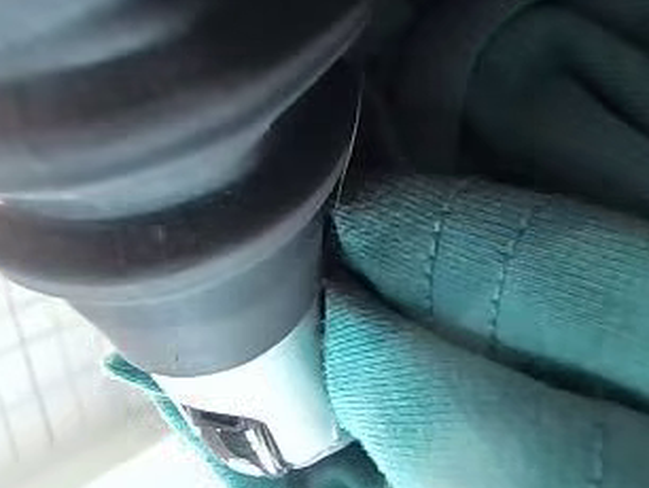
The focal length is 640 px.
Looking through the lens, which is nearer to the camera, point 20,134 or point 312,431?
point 20,134

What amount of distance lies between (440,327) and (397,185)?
0.055ft

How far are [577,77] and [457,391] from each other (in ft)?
0.133

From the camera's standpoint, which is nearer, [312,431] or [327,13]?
[327,13]

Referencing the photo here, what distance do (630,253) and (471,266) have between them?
16 millimetres

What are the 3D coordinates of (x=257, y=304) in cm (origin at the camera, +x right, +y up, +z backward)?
(-0.7, -0.6, -7.1)

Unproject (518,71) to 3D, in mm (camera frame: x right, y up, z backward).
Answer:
(24, 21, -75)

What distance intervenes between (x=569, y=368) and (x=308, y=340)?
0.102ft

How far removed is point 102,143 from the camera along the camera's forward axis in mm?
57

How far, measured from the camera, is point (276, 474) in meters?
0.099

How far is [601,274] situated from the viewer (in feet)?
0.210

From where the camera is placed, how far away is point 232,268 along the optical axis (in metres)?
0.066

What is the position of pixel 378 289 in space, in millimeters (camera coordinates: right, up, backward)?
(7, -5, -77)

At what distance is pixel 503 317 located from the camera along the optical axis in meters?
0.068

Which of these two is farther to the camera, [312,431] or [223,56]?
[312,431]

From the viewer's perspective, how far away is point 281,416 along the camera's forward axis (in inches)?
3.40

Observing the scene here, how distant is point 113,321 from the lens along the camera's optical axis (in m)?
0.072

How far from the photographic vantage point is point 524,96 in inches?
2.97

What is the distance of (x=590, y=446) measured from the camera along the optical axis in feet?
0.216
